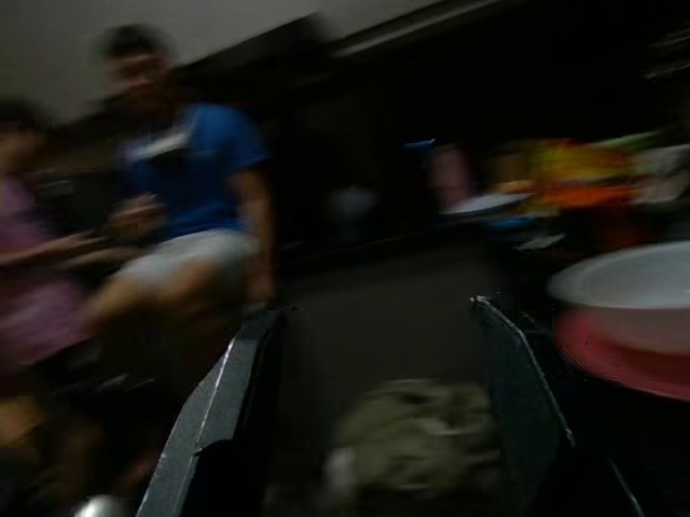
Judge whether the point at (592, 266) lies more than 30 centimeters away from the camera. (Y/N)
Y.
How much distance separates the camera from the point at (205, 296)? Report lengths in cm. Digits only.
94.2
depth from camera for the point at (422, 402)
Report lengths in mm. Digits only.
897
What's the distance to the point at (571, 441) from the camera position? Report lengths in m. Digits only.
0.066
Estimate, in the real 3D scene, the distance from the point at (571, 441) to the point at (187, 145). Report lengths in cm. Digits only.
125.9
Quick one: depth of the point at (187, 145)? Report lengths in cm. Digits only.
118.8
